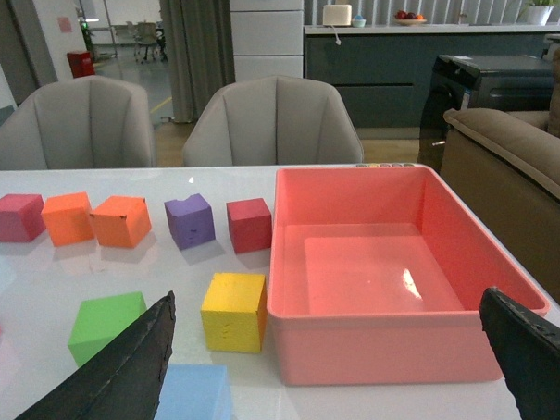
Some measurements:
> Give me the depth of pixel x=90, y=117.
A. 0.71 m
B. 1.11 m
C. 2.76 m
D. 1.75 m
B.
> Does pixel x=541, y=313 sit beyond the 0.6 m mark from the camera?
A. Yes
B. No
B.
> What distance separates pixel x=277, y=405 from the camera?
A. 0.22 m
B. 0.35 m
B.
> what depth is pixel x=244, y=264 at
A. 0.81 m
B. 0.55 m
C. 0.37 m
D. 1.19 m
B.
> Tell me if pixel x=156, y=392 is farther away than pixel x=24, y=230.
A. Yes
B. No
B.
